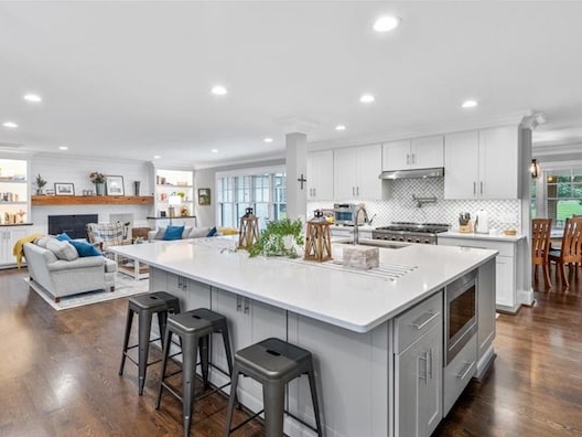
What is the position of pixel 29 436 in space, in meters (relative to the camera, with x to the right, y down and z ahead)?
(-1.53, 1.27, 2.00)

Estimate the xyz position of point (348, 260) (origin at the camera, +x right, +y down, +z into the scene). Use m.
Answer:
(0.37, 0.27, 2.35)

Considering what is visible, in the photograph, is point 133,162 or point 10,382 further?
point 133,162

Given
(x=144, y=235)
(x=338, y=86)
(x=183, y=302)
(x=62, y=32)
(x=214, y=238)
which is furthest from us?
(x=144, y=235)

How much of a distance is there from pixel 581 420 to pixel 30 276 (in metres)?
7.18

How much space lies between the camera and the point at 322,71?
3.01 m

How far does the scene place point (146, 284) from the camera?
5.56 meters

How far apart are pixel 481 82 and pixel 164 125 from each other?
383 centimetres

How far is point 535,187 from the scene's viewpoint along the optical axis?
7.72 m

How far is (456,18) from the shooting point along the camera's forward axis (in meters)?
2.20

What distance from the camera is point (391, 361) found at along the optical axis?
164 centimetres

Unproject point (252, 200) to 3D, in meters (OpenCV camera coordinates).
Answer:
(-0.96, -0.45, 8.87)

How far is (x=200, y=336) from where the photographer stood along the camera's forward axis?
212cm

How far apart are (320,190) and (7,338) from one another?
4971 mm

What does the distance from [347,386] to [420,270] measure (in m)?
0.88

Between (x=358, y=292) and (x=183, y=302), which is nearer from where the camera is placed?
(x=358, y=292)

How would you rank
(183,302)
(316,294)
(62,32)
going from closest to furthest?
1. (316,294)
2. (62,32)
3. (183,302)

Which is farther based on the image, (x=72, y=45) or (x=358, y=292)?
(x=72, y=45)

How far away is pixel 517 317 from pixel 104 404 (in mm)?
4343

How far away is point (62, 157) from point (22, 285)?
3554mm

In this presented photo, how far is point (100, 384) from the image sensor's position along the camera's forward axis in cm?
259

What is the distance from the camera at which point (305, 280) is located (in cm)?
202

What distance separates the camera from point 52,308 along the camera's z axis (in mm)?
4333
